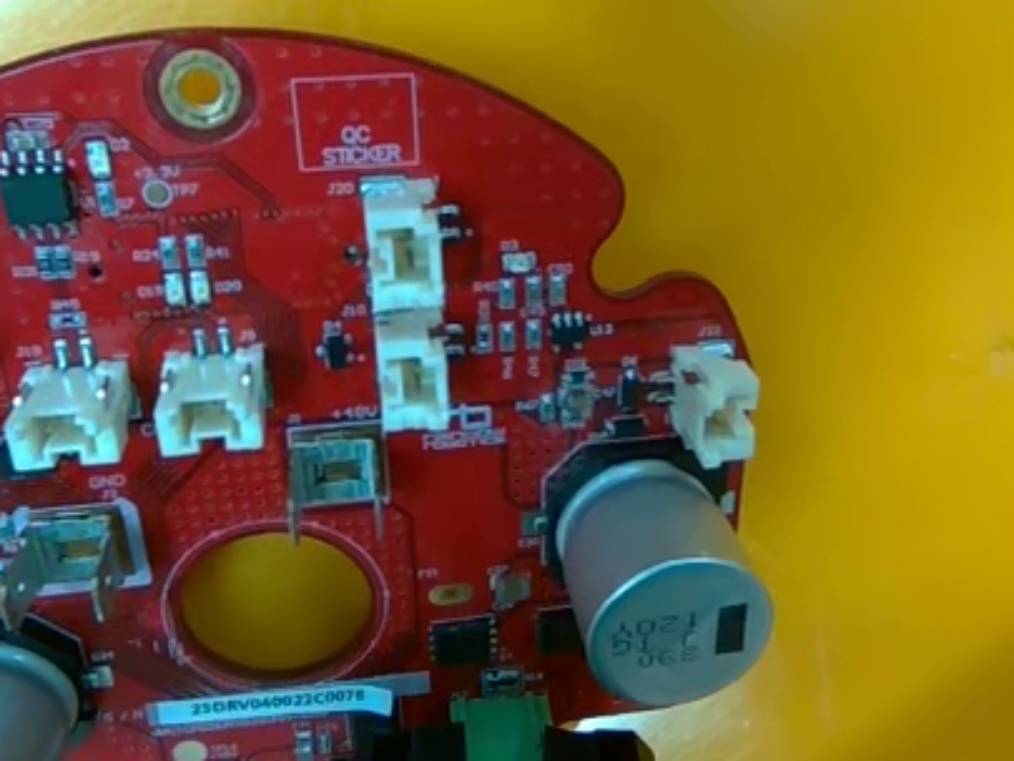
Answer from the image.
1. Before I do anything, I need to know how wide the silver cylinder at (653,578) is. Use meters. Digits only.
0.016
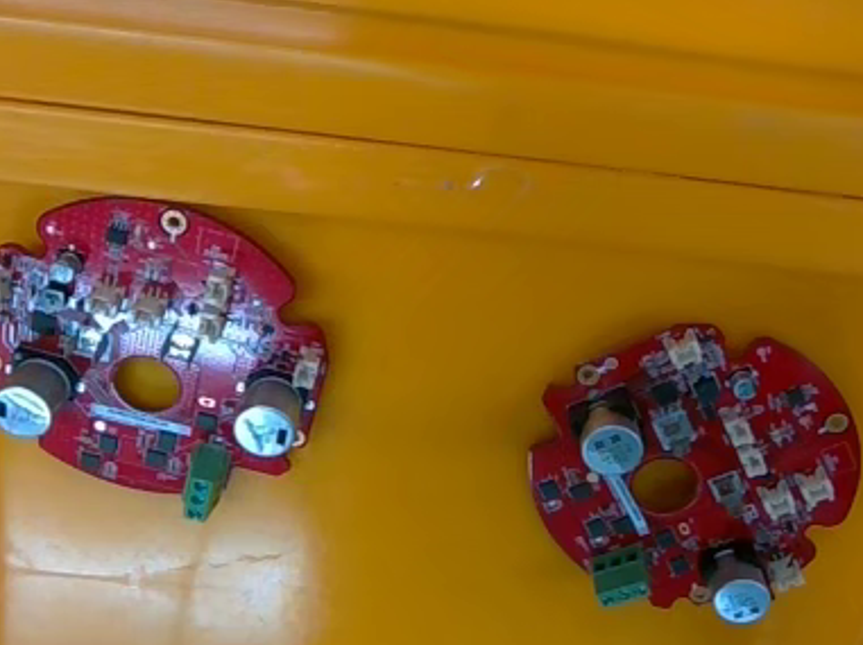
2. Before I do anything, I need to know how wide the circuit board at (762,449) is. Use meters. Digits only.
0.091
